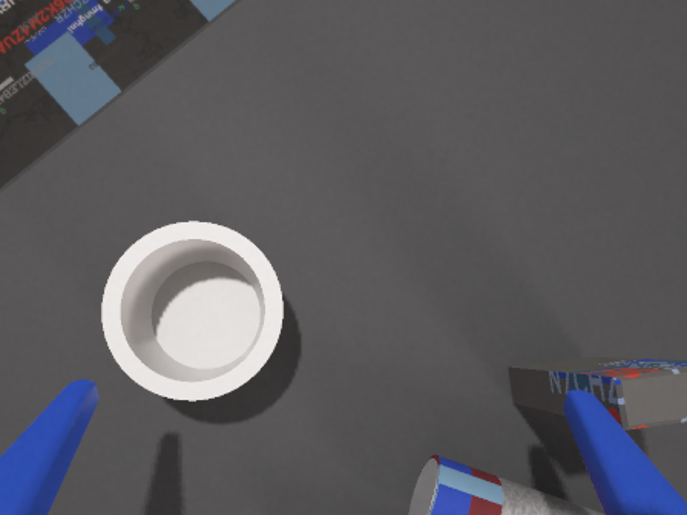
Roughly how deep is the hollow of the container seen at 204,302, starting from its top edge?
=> 23 mm
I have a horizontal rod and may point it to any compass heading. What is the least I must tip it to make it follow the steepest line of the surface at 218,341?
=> 0 degrees
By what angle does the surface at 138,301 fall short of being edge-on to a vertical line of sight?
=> 6 degrees
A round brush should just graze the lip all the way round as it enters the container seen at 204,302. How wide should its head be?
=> 32 mm
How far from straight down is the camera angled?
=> 9 degrees
